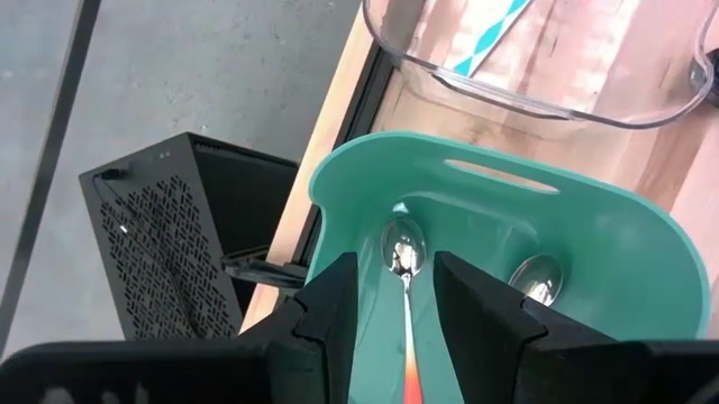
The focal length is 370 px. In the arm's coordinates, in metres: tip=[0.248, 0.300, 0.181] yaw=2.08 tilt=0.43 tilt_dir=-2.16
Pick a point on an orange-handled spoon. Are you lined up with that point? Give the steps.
Orange-handled spoon: at (404, 264)
Where the gripper would land: (423, 239)
Error right in the picture ≈ -0.014 m
Error up in the picture ≈ -0.019 m
Picture right, in the arm's axes = (cos(yaw), sin(yaw)) = (cos(2.08), sin(2.08)) = (-0.487, 0.873)
Picture up, in the arm's axes = (-sin(yaw), cos(yaw)) = (-0.873, -0.487)
Move = error right × picture right + error up × picture up = -0.014 × (-0.487, 0.873) + (-0.019) × (-0.873, -0.487) = (0.023, -0.003) m
Goal = tip + move = (0.248, 0.300) + (0.023, -0.003) = (0.271, 0.297) m
Distance to move = √(0.023² + (-0.003)²) = 0.023 m
Lined up (within 0.02 m)? 0.023 ≥ 0.02, so no
